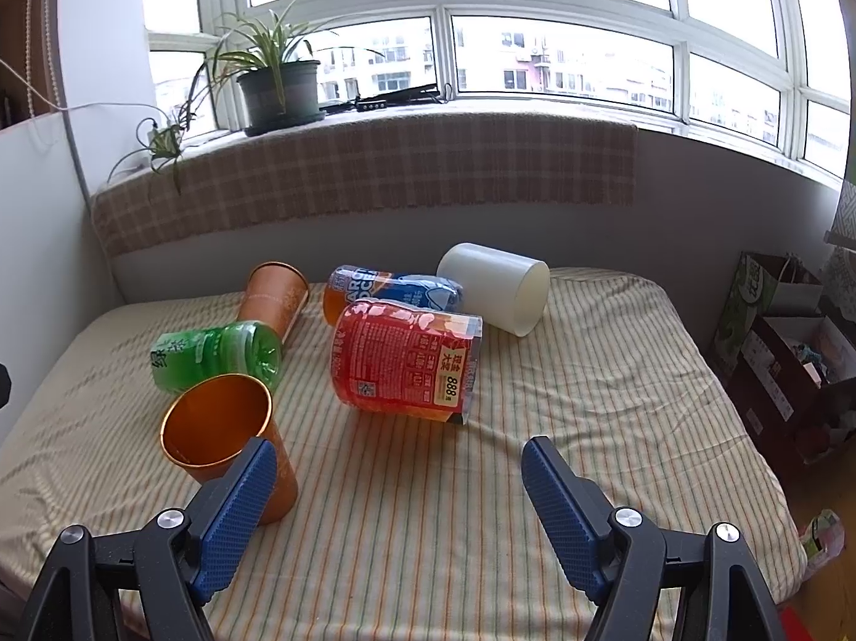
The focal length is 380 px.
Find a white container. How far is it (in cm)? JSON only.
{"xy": [504, 287], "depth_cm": 31.6}
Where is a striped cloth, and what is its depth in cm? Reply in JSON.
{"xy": [411, 576], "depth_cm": 18.8}
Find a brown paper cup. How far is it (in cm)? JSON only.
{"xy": [278, 290], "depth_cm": 35.9}
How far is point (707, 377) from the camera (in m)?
0.269
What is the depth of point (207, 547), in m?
0.063
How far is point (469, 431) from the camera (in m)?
0.269
